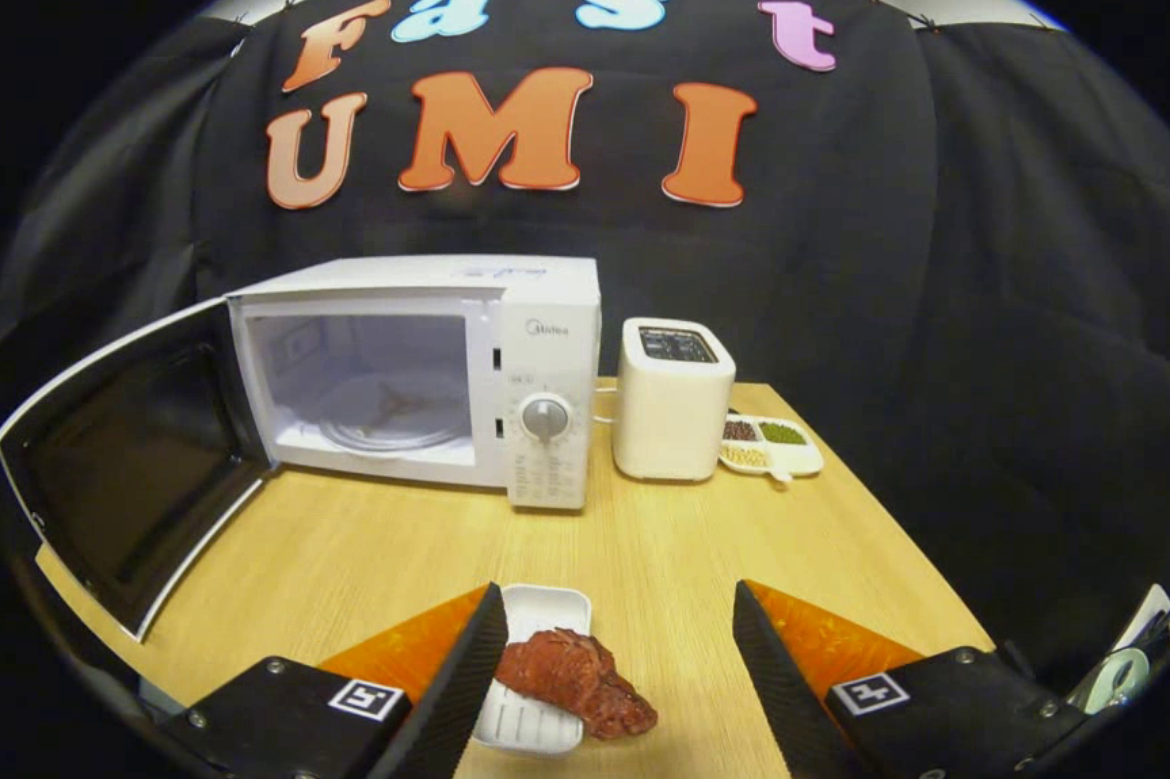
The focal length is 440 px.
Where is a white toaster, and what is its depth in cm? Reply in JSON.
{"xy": [677, 363], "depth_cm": 44.5}
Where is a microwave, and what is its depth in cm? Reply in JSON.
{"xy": [255, 401], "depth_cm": 39.1}
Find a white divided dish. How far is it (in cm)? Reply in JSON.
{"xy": [526, 726], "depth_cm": 21.1}
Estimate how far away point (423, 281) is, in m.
0.363
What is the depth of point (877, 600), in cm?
32.4
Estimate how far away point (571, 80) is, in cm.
56.8
